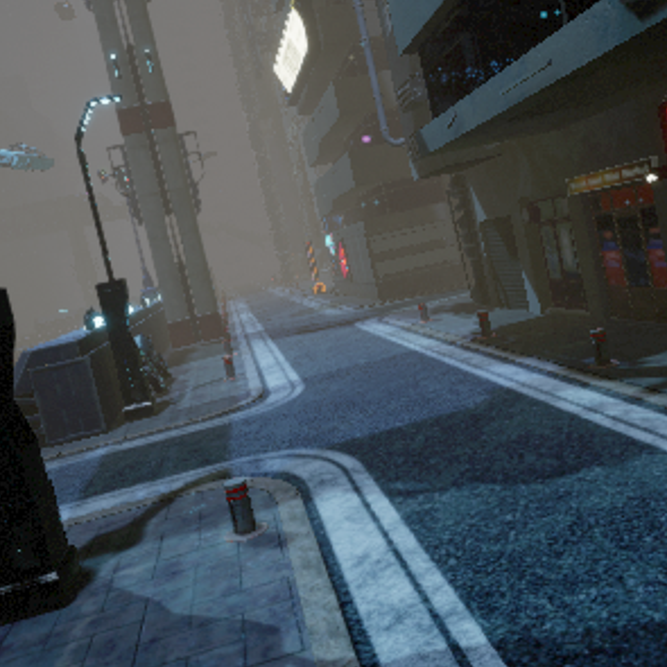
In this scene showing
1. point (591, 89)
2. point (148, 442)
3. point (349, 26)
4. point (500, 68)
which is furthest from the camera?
point (349, 26)

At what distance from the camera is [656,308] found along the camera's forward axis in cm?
1288

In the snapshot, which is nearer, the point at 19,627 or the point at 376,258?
the point at 19,627

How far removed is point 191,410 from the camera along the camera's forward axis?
1557 cm

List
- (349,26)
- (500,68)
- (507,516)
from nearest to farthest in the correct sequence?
(507,516) < (500,68) < (349,26)

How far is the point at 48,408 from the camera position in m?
14.9

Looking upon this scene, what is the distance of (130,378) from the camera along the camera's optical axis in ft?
51.4

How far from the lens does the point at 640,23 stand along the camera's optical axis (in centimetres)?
643

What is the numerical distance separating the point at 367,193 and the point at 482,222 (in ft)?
49.8

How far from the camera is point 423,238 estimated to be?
102 ft

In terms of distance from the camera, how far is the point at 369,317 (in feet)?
84.6

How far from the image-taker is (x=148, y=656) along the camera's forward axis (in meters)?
5.68

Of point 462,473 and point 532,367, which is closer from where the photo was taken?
point 462,473

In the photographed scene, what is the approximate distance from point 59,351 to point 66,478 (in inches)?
145

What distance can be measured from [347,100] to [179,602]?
26515 millimetres

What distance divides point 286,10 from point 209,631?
36449 millimetres

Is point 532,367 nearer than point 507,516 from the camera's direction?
No

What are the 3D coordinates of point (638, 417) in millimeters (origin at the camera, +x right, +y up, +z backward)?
(3606, -965, -8484)

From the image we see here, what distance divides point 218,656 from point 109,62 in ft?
93.9

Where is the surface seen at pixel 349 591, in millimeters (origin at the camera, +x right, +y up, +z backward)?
(136, -2078, -6014)

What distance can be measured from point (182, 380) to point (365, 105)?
15670 millimetres

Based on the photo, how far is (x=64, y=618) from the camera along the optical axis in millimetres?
6725

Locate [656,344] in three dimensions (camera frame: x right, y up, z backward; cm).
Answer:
(527, -16, -1163)
